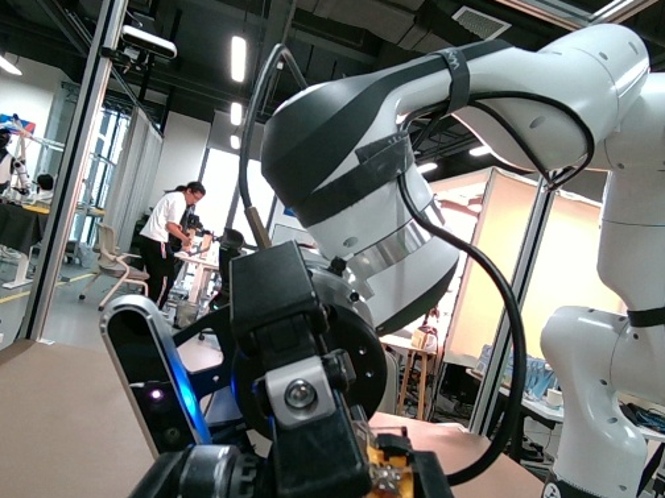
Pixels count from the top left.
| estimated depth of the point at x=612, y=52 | 0.498 metres |
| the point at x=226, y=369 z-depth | 0.272 metres |
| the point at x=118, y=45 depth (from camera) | 1.215 metres |
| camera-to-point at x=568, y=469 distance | 0.697 metres |
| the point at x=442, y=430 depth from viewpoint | 1.391 metres |
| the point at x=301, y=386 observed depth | 0.142 metres |
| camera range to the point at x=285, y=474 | 0.124 metres |
